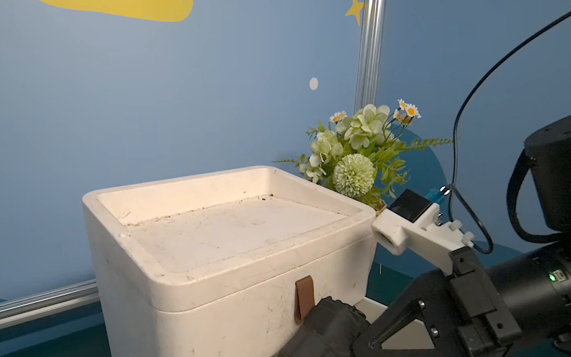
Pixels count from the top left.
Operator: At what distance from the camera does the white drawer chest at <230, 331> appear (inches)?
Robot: About 8.7 inches.
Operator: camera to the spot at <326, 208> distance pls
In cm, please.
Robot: Looks like 37.4 centimeters.
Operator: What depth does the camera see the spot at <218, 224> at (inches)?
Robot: Maybe 12.4 inches.
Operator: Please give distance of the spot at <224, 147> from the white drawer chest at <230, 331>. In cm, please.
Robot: Roughly 48.1 centimeters.
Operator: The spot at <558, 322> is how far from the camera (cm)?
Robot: That's 21.4 centimeters.
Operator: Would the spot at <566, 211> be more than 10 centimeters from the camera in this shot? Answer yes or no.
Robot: yes
